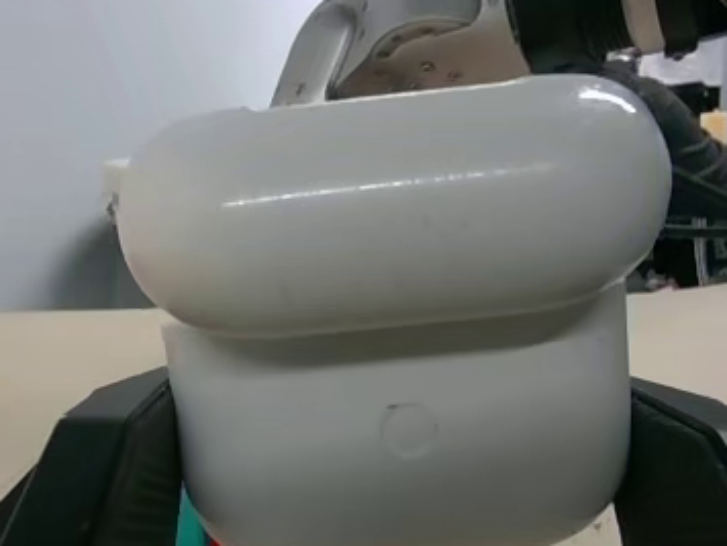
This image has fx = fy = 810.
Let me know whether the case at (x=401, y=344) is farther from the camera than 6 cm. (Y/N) Y
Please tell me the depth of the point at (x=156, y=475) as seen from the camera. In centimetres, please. About 7.9 cm.
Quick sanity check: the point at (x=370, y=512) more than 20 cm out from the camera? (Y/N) N
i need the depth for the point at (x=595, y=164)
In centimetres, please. Estimated at 7.6 cm.
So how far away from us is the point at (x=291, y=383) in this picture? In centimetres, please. Estimated at 8.3 cm.
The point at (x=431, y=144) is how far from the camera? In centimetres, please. It's roughly 7.7 cm from the lens.
